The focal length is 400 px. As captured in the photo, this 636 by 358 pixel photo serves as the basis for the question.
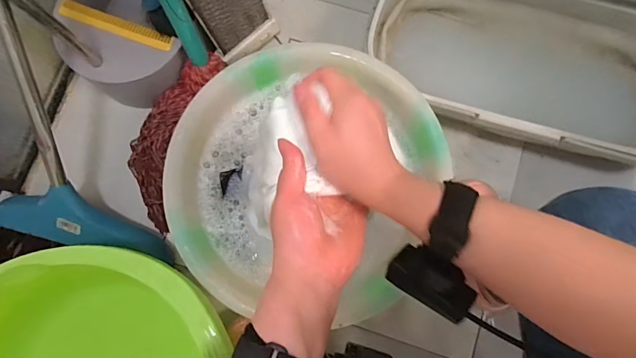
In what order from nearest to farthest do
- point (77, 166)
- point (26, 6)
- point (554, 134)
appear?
point (26, 6)
point (554, 134)
point (77, 166)

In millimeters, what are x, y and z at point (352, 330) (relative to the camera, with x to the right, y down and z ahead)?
(62, 269, 712)

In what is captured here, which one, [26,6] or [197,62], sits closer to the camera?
[26,6]

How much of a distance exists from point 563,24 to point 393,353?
651 mm

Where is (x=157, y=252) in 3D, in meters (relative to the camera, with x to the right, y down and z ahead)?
(-0.291, 0.133, 0.727)

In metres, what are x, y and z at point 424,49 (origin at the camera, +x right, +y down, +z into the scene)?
(0.212, -0.257, 0.799)

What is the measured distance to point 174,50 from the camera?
0.69m

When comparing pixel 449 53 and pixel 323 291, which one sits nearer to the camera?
pixel 323 291

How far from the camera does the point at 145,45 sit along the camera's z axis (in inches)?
26.94

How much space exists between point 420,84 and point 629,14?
1.151ft

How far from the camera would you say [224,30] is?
73.0 cm

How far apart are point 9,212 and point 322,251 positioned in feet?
2.18

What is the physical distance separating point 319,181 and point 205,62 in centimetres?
45.8

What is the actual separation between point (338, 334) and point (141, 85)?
59.1 centimetres

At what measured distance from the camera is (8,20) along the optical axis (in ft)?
1.75

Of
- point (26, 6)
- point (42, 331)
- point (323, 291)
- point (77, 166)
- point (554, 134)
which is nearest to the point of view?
point (323, 291)

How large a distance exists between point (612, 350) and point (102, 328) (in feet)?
2.55

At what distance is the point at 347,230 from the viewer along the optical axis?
32.2 cm

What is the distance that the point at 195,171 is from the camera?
0.66m

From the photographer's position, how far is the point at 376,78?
65.1 centimetres

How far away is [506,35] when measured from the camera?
740 mm

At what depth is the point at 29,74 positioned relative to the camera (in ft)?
1.88
